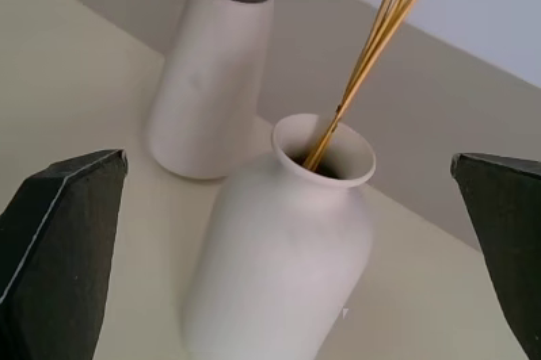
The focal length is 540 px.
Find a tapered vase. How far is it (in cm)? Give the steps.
Position in the image: (209, 85)
Endpoints: (165, 67), (261, 83)
Span in pixels = sqrt((261 - 165)^2 + (83 - 67)^2) = 97 px
Actual span: about 6.9 cm
Distance = focal length * actual span / span in pixels = 540 * 6.9 / 97 = 38.4 cm
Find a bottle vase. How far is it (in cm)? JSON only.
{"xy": [278, 263], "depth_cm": 23.3}
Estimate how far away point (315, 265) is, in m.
0.233
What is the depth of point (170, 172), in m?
0.402
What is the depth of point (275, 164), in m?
0.235
